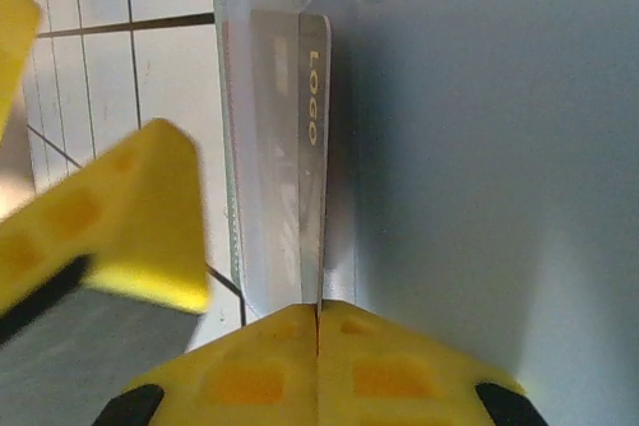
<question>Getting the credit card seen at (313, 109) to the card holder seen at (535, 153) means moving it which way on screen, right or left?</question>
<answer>right</answer>
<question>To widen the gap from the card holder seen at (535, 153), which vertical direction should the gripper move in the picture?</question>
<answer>down</answer>
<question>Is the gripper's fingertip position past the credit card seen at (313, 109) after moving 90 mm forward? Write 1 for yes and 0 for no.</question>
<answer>1</answer>
